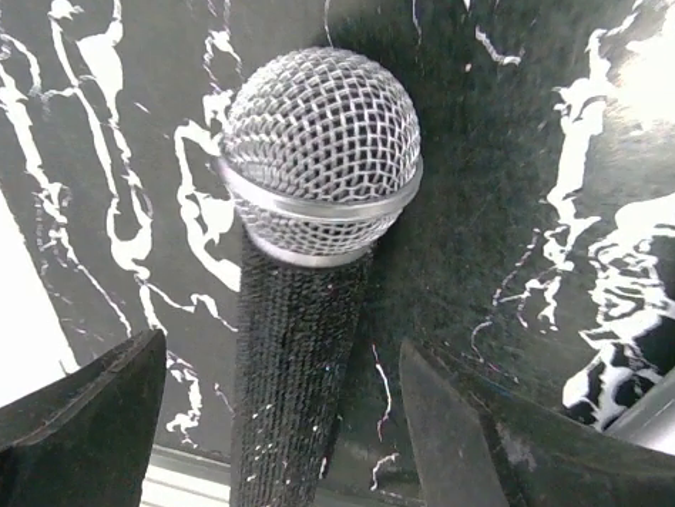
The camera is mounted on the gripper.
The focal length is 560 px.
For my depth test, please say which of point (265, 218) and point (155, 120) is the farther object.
point (155, 120)
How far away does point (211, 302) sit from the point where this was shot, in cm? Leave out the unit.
22.5
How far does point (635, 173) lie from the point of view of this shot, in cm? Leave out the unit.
15.2
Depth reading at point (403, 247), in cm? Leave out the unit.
18.5
